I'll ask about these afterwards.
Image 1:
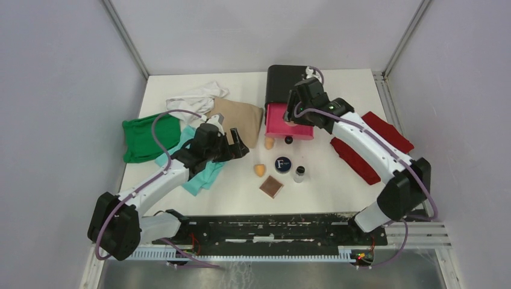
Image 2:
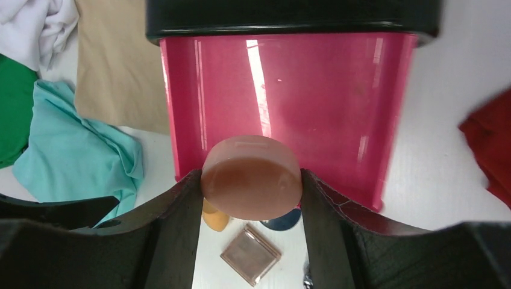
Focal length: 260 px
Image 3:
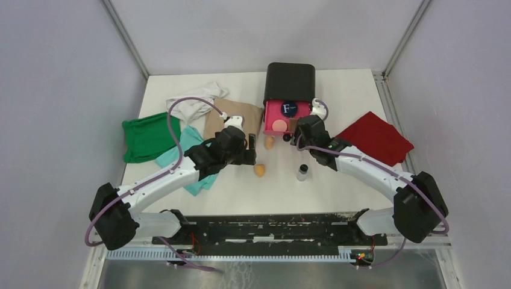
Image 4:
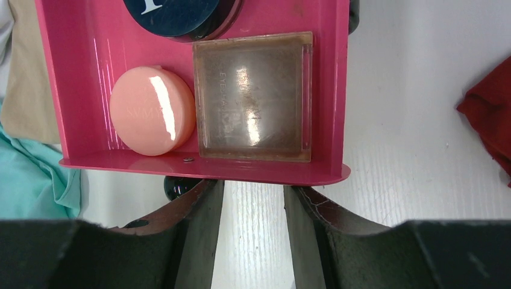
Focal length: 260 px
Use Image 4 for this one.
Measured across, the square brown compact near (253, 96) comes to 0.064 meters.
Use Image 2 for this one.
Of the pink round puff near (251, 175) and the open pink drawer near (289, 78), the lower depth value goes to the pink round puff.
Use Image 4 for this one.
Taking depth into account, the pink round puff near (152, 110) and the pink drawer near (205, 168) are 0.049 meters apart.
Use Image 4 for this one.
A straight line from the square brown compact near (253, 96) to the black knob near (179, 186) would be 0.104 meters long.
